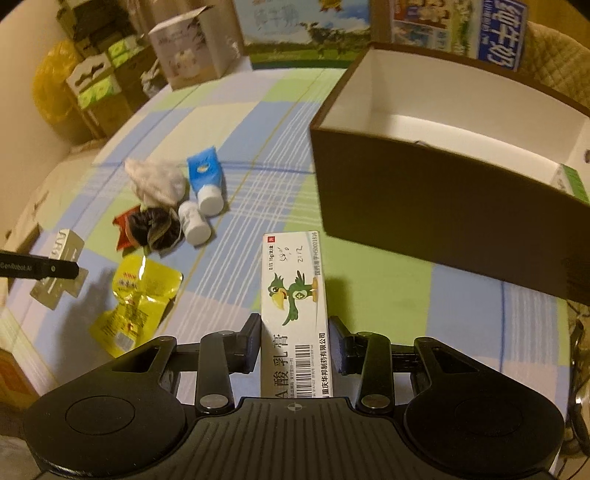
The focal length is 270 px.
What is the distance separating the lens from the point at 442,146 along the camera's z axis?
30.7cm

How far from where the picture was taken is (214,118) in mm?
431

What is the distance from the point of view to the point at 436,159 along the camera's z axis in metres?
0.142

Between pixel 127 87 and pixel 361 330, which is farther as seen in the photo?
pixel 127 87

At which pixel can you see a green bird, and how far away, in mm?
[292, 306], 138 mm

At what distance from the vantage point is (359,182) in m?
0.188

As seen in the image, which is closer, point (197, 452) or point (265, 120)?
point (197, 452)

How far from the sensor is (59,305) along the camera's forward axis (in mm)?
272

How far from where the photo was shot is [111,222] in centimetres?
33.6

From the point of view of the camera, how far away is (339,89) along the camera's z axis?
20.3 cm

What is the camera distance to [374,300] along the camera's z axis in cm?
22.1

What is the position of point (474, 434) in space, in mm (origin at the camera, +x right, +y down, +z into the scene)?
(38, 37, 40)

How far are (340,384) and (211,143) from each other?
0.374 m

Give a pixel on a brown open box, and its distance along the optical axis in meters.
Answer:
(423, 195), 0.171 meters

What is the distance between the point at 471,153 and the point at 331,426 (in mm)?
373

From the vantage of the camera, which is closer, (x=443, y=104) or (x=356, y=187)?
(x=356, y=187)

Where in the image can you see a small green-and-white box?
(571,181)

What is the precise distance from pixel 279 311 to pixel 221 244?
162mm

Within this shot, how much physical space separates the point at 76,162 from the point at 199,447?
166.8 cm

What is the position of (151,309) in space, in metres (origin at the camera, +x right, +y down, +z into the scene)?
(-0.137, 0.051, 0.239)
